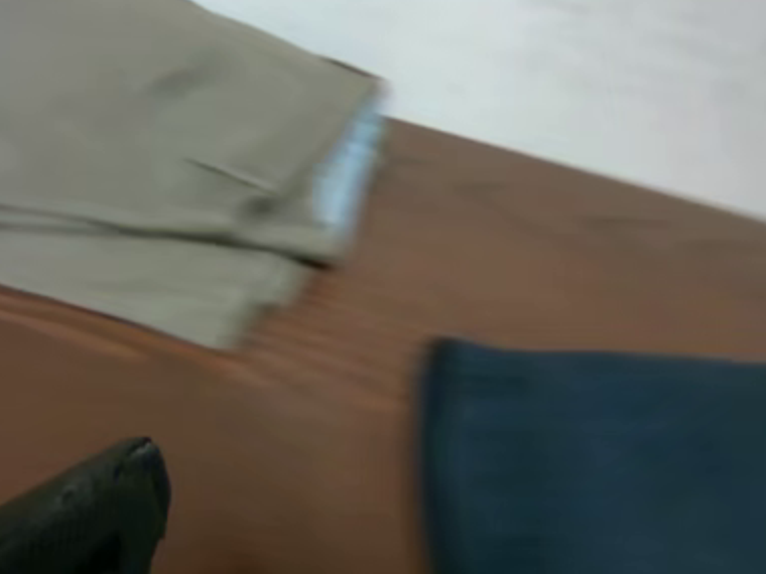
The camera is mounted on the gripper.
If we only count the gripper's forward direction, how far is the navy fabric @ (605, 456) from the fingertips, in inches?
~7 inches

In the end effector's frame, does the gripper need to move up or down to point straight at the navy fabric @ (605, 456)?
down

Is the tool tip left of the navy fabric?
yes

